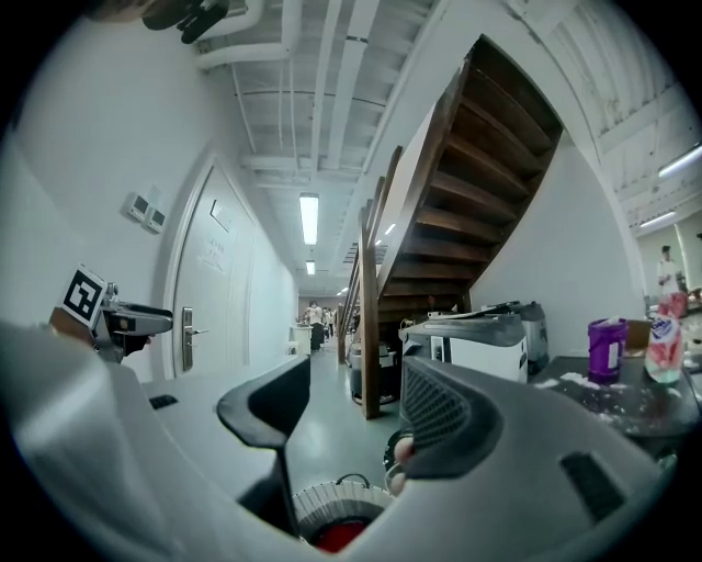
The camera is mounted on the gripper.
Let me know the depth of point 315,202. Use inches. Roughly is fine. 61 in or so.
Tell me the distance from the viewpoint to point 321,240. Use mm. Point 321,240 sits about 3195 mm away.
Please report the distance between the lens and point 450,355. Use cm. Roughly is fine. Roughly 66 cm from the viewpoint.
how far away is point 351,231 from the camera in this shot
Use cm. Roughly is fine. Around 253 cm.
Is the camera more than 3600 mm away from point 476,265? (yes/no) No
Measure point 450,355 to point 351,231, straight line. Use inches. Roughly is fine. My estimate is 88 in.
